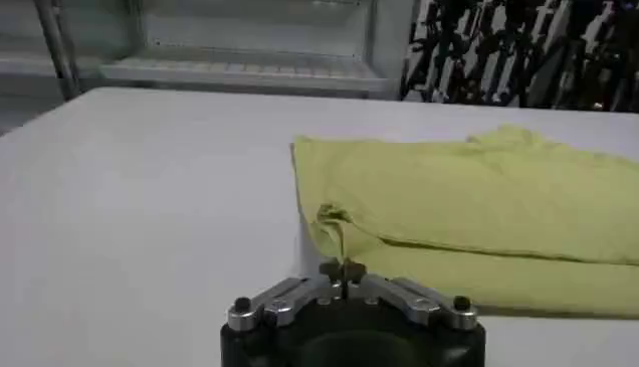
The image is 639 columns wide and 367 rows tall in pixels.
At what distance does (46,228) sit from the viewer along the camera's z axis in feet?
0.91

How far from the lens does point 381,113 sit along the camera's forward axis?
61.3 cm

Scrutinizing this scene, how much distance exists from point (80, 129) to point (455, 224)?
0.49 metres

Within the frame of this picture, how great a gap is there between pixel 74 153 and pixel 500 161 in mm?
544

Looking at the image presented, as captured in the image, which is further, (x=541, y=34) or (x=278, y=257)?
(x=541, y=34)

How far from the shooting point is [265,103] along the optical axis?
1.988 ft

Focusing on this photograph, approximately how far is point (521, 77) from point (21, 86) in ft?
6.38

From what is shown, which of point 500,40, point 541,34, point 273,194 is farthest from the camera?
point 541,34

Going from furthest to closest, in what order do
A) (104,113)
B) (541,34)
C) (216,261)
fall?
1. (541,34)
2. (104,113)
3. (216,261)

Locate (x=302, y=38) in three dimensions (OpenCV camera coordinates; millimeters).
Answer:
(-66, -583, 1341)

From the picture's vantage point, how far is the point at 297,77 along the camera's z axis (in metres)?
1.06

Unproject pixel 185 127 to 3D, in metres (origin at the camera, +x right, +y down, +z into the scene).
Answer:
(-0.198, -0.083, 0.491)

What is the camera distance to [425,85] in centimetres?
126.4

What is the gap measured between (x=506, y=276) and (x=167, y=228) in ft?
0.94

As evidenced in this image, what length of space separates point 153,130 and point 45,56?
829 mm

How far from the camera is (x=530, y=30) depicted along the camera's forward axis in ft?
4.34

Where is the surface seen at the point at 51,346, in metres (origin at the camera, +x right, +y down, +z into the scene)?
(-0.156, 0.095, 0.192)

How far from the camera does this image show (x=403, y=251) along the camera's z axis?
28.3 centimetres

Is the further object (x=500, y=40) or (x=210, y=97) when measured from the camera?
(x=500, y=40)

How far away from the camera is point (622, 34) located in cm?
130.5

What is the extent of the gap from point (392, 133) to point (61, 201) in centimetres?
43.2

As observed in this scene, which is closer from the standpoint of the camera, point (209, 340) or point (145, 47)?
point (209, 340)

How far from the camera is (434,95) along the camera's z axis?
1239 mm
